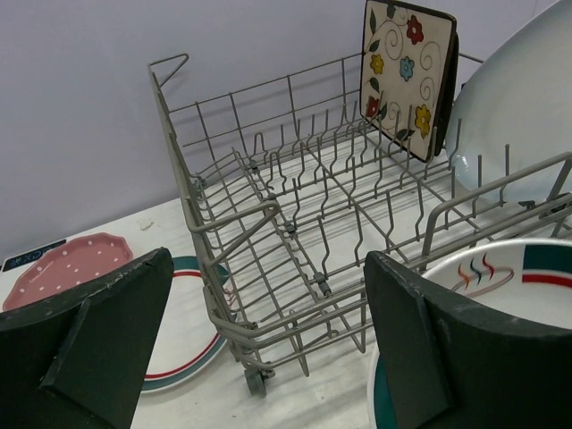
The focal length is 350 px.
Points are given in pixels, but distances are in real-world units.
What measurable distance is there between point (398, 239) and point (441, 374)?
44.8 cm

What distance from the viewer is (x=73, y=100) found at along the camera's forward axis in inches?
21.08

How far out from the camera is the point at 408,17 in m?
0.497

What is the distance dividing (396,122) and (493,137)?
0.159 meters

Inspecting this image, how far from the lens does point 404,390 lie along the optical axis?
10.1cm

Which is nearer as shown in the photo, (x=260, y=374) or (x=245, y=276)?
(x=260, y=374)

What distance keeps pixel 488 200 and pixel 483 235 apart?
23.3cm

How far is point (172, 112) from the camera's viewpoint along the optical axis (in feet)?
1.945

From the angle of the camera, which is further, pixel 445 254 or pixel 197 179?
pixel 197 179

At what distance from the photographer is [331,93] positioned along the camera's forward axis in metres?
0.678

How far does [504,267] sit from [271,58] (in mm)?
513

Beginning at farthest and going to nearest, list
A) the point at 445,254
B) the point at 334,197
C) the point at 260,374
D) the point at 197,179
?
the point at 197,179 → the point at 334,197 → the point at 260,374 → the point at 445,254

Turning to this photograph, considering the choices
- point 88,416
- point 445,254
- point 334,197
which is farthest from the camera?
point 334,197

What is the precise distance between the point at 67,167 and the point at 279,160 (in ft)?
1.205

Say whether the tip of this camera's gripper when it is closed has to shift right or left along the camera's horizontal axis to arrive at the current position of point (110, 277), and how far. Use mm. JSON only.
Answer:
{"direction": "left", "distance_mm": 47}

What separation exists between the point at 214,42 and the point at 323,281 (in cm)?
40.9

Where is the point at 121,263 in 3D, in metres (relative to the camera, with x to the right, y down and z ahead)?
(-0.252, 0.072, 0.559)

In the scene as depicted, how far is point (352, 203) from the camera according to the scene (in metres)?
0.557

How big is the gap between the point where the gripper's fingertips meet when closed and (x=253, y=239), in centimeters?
39.9

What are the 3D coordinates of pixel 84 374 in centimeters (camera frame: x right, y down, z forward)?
(-4.8, 3.8, 8.5)

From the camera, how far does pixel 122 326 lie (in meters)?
0.105

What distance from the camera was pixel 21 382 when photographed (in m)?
0.066

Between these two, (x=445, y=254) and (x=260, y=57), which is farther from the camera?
(x=260, y=57)

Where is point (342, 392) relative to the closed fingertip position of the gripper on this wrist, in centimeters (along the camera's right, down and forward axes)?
(7.2, 16.7, 21.6)

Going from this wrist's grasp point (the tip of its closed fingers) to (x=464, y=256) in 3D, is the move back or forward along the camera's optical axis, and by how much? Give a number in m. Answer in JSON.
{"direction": "forward", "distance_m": 0.064}

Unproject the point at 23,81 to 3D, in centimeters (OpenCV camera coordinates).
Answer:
(-36.9, -19.6, 50.0)

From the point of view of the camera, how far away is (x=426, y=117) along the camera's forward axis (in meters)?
0.523
